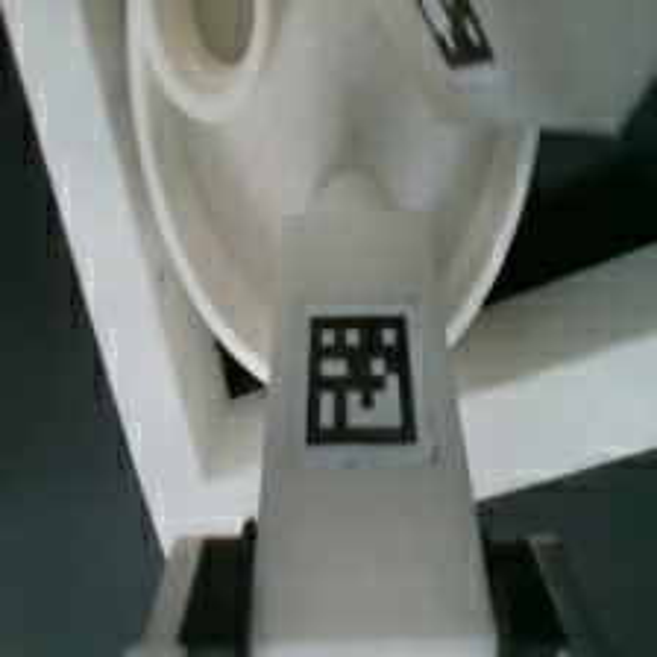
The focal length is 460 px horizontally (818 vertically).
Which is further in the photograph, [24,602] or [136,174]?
[24,602]

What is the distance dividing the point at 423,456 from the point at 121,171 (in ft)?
0.311

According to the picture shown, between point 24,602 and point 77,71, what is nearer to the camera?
point 77,71

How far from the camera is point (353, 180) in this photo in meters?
0.141

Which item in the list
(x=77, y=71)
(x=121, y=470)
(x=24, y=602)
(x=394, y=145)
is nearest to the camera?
(x=77, y=71)

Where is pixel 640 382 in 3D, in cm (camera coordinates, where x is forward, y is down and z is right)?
(12.5, 0.9, 8.3)

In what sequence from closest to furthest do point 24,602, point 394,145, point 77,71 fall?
point 77,71 → point 394,145 → point 24,602

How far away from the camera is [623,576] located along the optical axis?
0.579 feet

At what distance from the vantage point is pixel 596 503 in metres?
0.170

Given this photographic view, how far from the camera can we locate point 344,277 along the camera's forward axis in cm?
10.5

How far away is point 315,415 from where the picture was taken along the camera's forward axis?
7.9cm

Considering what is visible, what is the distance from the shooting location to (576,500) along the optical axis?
0.170 meters

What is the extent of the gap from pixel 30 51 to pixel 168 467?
7.4 centimetres

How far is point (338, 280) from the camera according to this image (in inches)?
4.14

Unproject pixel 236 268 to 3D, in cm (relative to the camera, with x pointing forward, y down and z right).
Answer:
(14.8, -1.0, -3.1)

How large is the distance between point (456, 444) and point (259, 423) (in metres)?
0.089

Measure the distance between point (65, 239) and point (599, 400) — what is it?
6.79 inches

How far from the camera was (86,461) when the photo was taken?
0.603 ft

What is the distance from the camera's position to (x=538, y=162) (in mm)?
143

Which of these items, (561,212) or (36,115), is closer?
(36,115)

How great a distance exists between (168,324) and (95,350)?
5.2 centimetres

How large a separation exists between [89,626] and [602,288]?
8.43 inches

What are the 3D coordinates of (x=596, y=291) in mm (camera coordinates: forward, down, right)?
(137, -5, 78)
